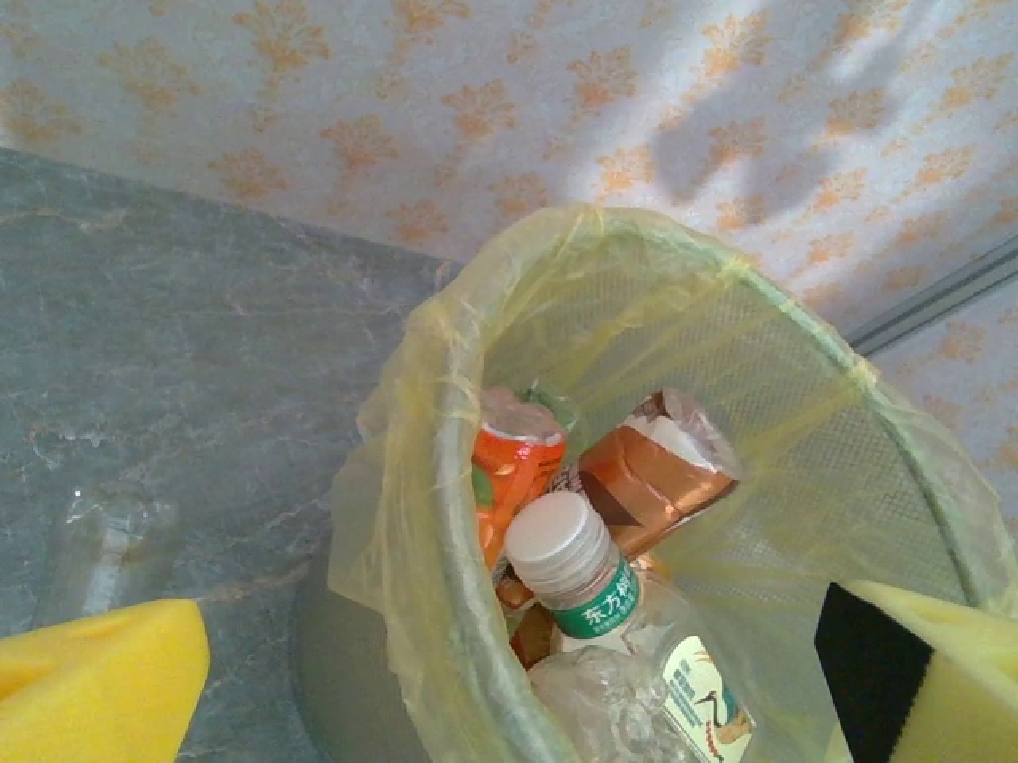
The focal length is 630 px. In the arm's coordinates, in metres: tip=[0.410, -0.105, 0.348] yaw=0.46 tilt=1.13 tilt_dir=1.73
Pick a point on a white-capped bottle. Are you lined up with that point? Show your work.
White-capped bottle: at (592, 592)
Spot straight below the gripper: (189, 748)
Error right in the picture: about 0.106 m
Error up in the picture: about 0.045 m
Picture right, in the arm's axes = (cos(yaw), sin(yaw)) = (cos(0.46), sin(0.46)) = (0.896, 0.444)
Picture up, in the arm's axes = (-sin(yaw), cos(yaw)) = (-0.444, 0.896)
Move = error right * picture right + error up * picture up = 0.106 * (0.896, 0.444) + 0.045 * (-0.444, 0.896) = (0.075, 0.087) m
Goal = tip + move = (0.410, -0.105) + (0.075, 0.087) = (0.485, -0.018) m
Length of the move = sqrt(0.075^2 + 0.087^2) = 0.115 m
Lined up (within 0.02 m)? 0.115 >= 0.02, so no
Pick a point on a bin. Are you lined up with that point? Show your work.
Bin: at (417, 477)
Spot straight below the gripper: (189, 748)
Error right in the picture: about 0.009 m
Error up in the picture: about 0.050 m
Picture right, in the arm's axes = (cos(yaw), sin(yaw)) = (cos(0.46), sin(0.46)) = (0.896, 0.444)
Picture up, in the arm's axes = (-sin(yaw), cos(yaw)) = (-0.444, 0.896)
Move = error right * picture right + error up * picture up = 0.009 * (0.896, 0.444) + 0.050 * (-0.444, 0.896) = (-0.014, 0.049) m
Goal = tip + move = (0.410, -0.105) + (-0.014, 0.049) = (0.396, -0.056) m
Length of the move = sqrt((-0.014)^2 + 0.049^2) = 0.051 m
Lined up (within 0.02 m)? 0.051 >= 0.02, so no
